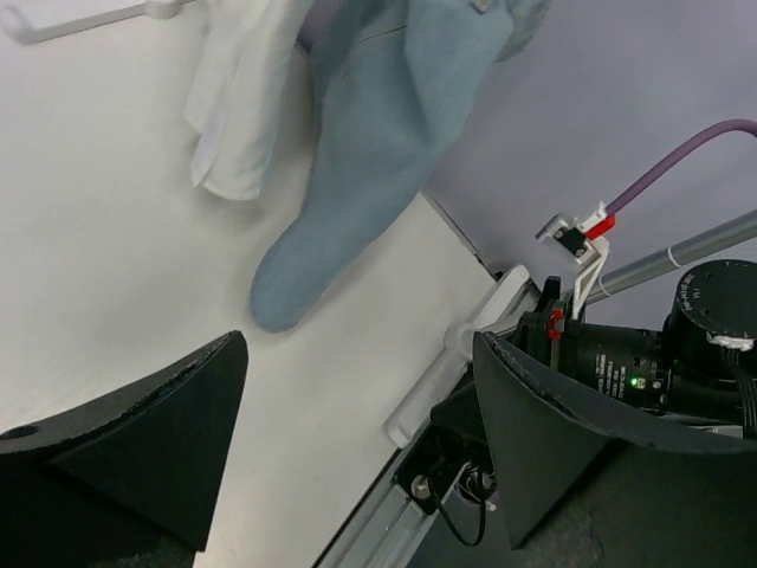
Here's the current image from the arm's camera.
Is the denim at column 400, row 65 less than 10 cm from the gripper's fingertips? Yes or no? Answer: no
